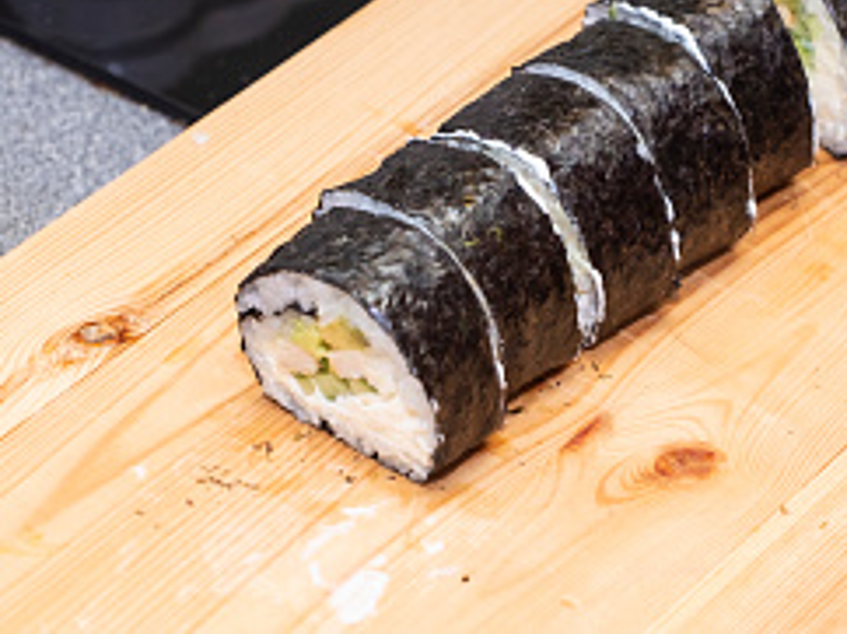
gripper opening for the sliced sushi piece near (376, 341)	51 mm
